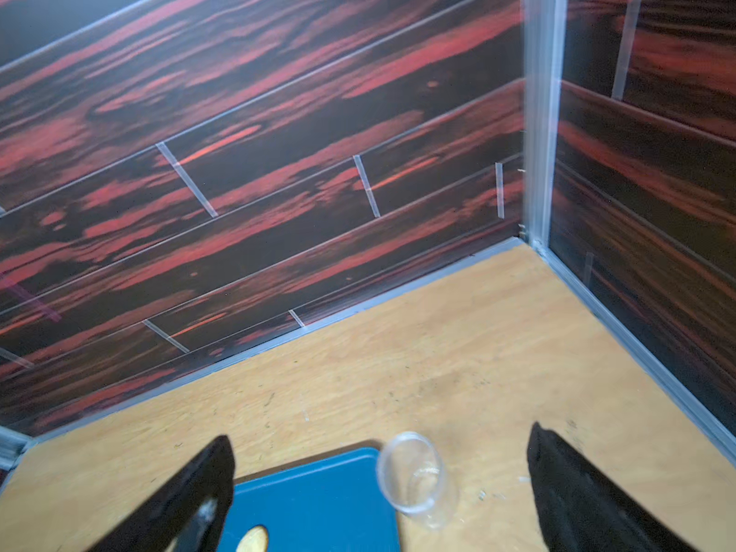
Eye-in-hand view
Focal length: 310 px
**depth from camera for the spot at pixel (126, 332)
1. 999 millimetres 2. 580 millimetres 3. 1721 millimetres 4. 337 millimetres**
2

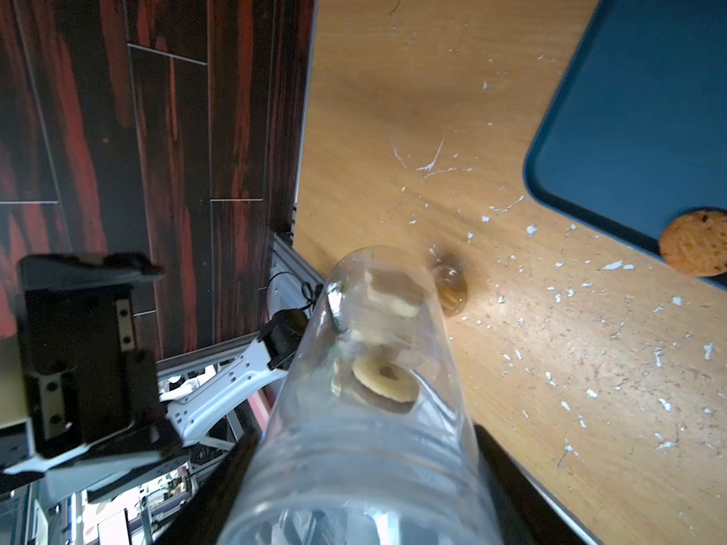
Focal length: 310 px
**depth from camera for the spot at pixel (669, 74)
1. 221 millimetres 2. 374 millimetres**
1

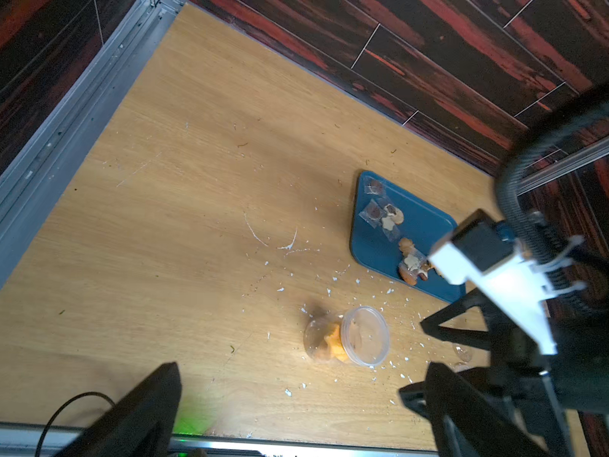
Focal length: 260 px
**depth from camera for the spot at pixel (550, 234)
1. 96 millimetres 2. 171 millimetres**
2

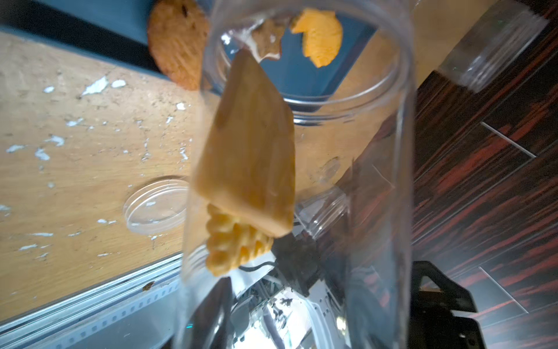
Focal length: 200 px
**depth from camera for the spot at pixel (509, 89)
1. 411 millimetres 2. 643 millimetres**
1

